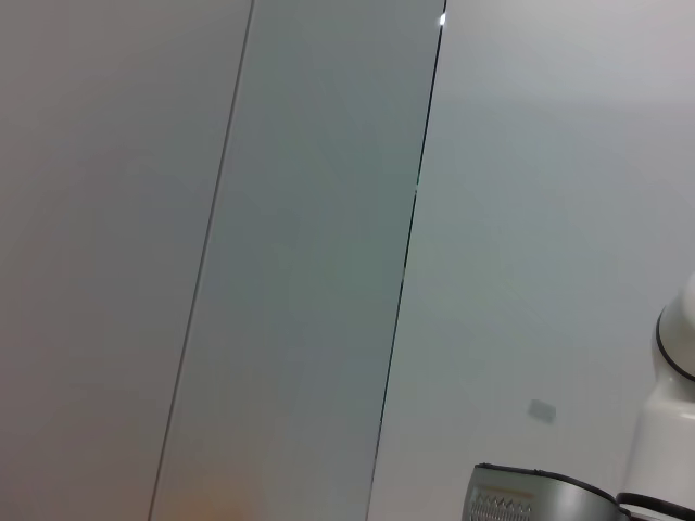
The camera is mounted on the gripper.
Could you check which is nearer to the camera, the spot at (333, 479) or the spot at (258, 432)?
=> the spot at (258, 432)
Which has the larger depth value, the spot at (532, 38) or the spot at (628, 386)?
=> the spot at (532, 38)
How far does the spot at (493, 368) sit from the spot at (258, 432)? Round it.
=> 33 cm
